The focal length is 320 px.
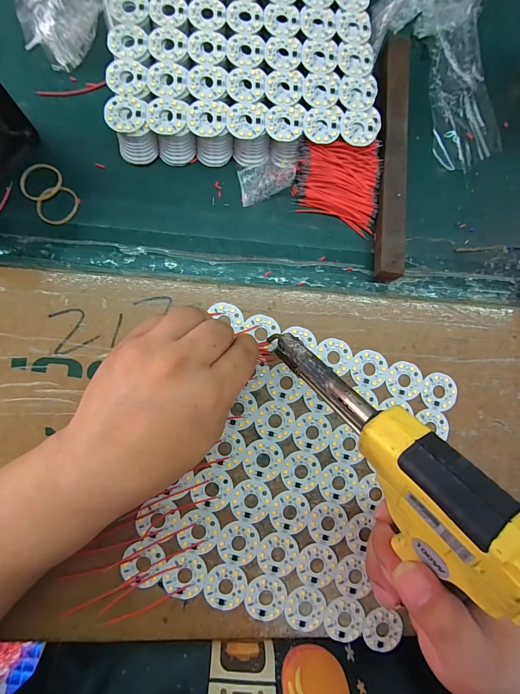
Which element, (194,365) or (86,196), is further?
(86,196)

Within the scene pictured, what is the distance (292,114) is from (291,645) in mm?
399

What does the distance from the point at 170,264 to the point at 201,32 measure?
0.19 metres

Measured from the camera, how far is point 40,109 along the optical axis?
26.2 centimetres

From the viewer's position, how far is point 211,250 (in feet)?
0.86

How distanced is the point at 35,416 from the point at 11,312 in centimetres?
8.0

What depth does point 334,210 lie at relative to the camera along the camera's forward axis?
273 mm

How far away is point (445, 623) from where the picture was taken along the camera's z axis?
5.91 inches

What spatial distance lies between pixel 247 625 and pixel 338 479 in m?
0.12

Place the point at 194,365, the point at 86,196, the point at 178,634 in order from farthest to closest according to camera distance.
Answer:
the point at 86,196
the point at 178,634
the point at 194,365

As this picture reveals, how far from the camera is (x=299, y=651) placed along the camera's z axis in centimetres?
22.3

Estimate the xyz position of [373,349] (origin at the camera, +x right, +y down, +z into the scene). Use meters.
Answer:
(0.093, 0.002, 0.261)

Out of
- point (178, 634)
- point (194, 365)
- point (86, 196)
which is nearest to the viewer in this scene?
point (194, 365)

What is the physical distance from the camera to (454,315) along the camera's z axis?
271mm

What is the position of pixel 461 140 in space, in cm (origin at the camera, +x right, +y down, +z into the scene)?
(18.5, -18.9, 29.3)

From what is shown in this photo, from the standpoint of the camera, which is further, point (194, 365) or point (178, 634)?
point (178, 634)

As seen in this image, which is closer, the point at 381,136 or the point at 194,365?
the point at 194,365

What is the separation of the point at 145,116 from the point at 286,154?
11.4cm

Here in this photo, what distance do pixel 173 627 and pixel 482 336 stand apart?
0.33m

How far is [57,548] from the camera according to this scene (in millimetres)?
164

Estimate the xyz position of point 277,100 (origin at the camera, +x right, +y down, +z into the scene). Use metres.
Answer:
(0.014, -0.198, 0.257)

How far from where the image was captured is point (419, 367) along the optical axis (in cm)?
26.3

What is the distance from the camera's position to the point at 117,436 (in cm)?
16.1
